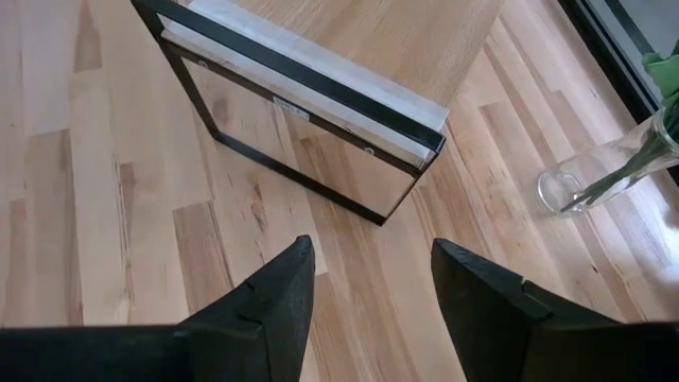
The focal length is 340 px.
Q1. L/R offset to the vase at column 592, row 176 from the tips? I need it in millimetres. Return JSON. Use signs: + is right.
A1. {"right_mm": 242}

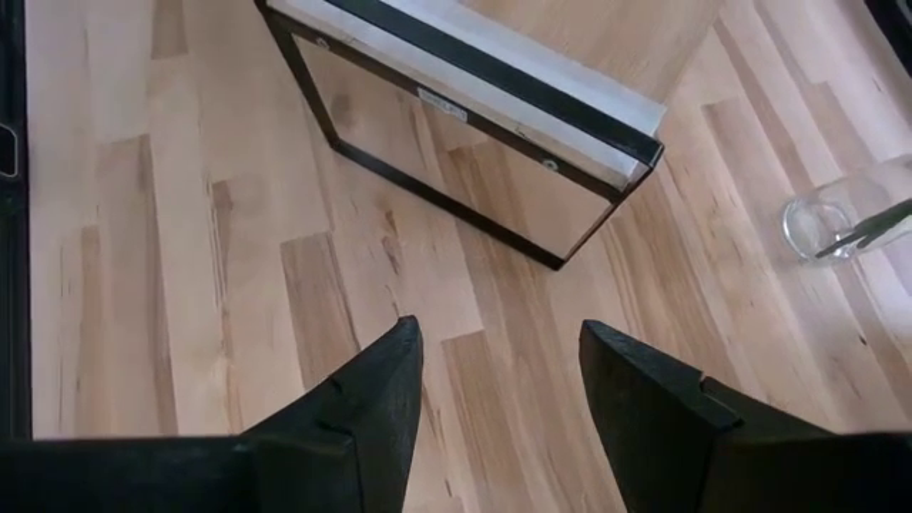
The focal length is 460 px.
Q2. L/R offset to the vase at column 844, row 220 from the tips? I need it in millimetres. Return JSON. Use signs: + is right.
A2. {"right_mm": 277}

